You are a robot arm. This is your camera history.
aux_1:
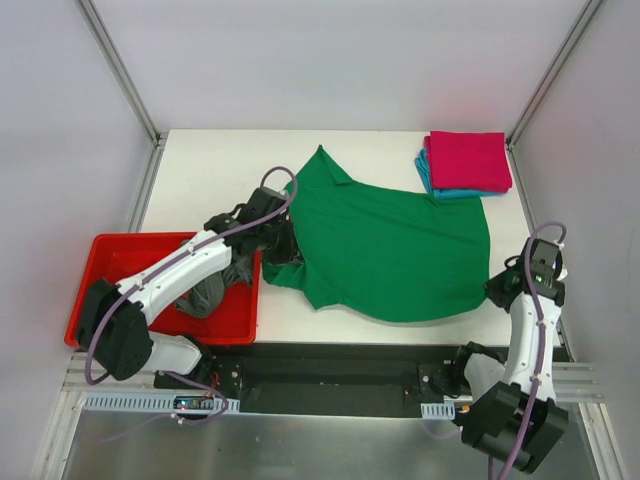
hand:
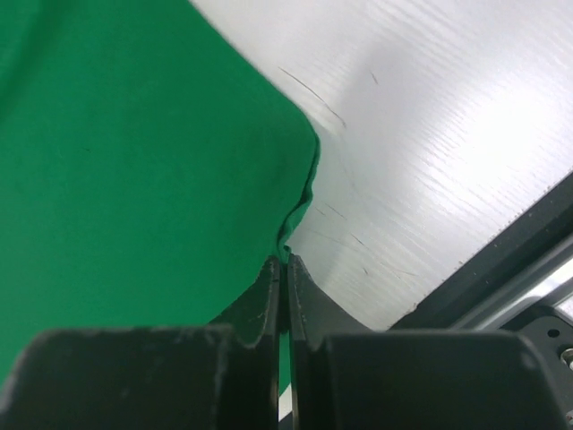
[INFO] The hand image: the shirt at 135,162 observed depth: 9.3 in.
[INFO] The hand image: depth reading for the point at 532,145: 7.1 in.
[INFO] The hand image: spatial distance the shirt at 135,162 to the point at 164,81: 2.3 in.
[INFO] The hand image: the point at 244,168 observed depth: 8.6 in.
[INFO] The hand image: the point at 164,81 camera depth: 8.3 in.
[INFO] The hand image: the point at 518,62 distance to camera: 6.6 in.
